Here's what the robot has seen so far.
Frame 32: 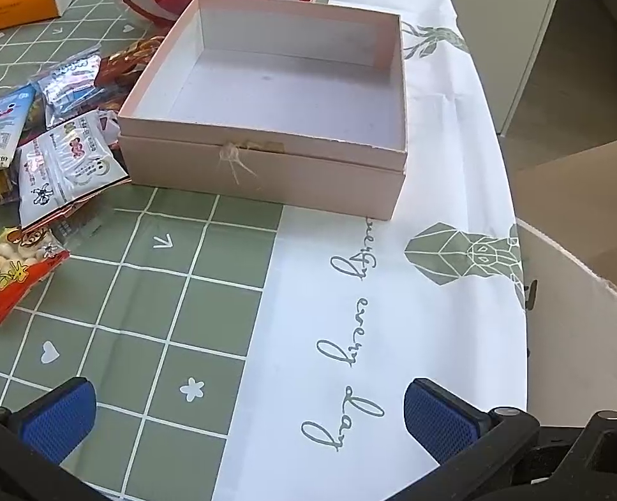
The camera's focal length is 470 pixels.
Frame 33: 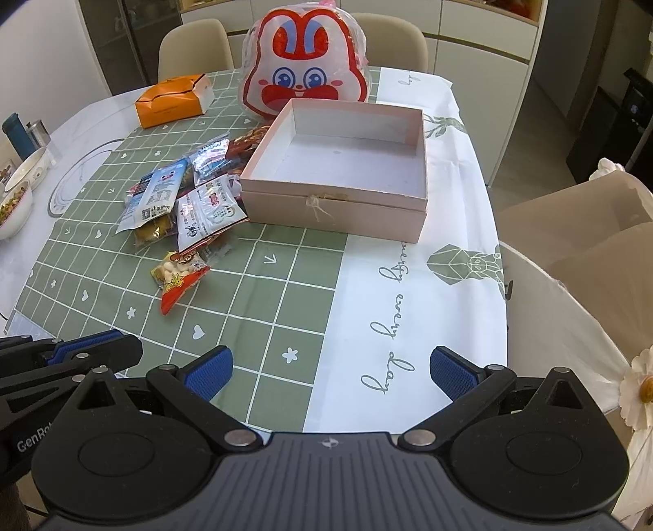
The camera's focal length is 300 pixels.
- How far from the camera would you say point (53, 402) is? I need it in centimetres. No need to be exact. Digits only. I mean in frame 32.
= 10
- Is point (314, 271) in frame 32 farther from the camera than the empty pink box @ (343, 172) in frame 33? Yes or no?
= No.
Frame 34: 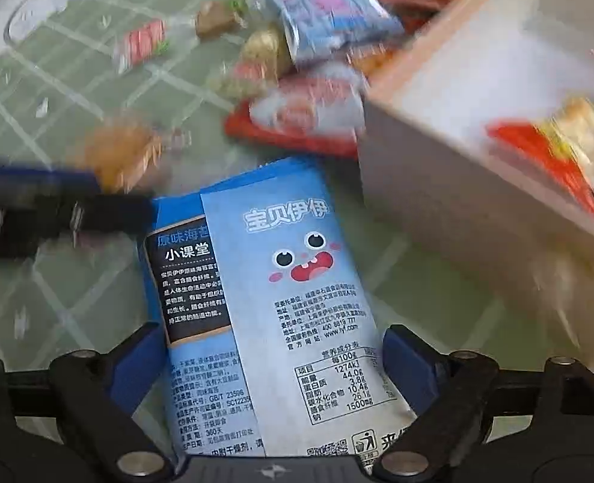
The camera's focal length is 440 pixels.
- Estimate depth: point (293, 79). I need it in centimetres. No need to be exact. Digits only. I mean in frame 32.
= 43
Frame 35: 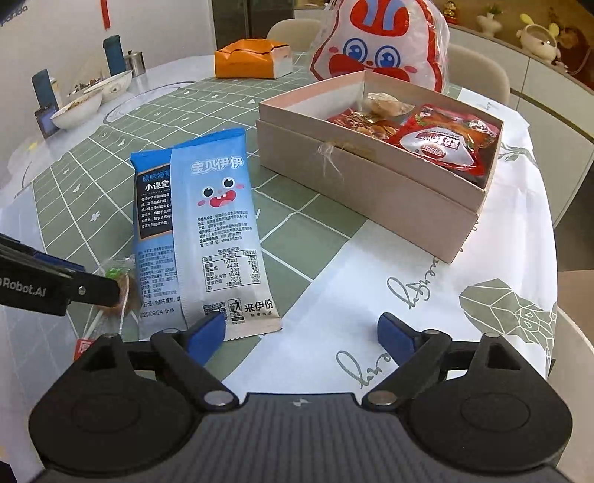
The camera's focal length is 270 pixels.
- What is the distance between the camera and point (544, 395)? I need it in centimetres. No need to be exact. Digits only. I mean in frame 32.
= 31
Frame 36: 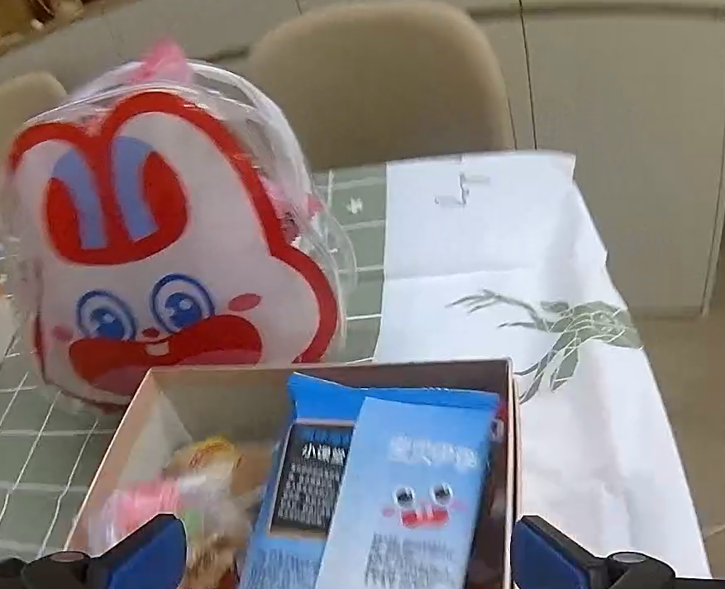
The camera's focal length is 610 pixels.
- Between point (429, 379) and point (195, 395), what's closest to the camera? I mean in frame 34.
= point (429, 379)
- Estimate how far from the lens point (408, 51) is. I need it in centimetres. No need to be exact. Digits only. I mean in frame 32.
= 47
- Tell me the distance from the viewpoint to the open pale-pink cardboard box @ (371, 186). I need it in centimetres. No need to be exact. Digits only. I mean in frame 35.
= 19
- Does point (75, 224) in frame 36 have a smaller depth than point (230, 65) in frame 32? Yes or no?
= Yes.
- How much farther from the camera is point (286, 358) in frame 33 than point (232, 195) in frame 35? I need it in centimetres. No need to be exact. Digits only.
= 9
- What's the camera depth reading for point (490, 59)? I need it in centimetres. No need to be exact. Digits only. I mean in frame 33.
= 91
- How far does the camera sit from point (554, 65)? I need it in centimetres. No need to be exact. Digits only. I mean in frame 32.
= 194
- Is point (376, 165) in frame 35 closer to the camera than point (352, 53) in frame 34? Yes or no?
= Yes.
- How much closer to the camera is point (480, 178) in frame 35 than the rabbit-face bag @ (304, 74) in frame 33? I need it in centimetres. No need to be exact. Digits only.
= 20
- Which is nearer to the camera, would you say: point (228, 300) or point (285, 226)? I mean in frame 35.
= point (228, 300)
